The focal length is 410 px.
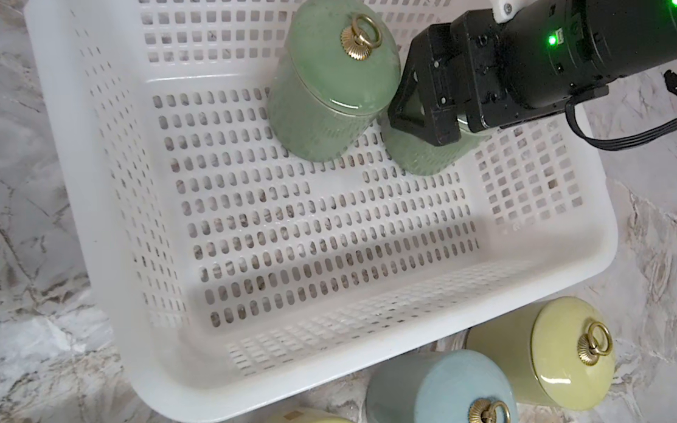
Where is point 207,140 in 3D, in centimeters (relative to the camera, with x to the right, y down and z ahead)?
(-10.1, -4.9, 33.4)

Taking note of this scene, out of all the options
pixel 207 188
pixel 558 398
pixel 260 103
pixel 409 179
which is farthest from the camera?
pixel 409 179

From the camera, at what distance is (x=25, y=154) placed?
0.289 meters

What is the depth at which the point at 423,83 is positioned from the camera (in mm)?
281

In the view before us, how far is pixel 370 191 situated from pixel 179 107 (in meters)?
0.162

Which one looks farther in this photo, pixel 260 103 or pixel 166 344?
pixel 260 103

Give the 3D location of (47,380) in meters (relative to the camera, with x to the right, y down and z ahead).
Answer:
(-0.181, 0.099, 0.251)

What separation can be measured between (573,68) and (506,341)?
0.180 metres

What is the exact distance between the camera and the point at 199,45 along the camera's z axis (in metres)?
0.322

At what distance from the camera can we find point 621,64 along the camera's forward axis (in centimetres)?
20.8

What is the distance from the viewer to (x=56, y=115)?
20.4 centimetres

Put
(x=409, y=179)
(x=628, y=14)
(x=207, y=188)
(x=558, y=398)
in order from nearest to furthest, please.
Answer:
1. (x=628, y=14)
2. (x=558, y=398)
3. (x=207, y=188)
4. (x=409, y=179)

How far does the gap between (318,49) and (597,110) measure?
40.2 cm

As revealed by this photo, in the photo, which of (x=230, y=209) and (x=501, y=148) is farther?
(x=501, y=148)

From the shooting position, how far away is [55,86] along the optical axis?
208 mm

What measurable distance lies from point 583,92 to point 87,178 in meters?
0.264

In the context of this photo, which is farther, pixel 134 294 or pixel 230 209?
pixel 230 209

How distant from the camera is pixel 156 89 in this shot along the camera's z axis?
1.072 feet

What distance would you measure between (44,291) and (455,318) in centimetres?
26.1

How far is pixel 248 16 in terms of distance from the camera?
31.9 cm

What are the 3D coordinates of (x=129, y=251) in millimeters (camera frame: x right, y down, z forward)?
(-103, 20, 207)

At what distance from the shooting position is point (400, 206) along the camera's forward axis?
0.370m
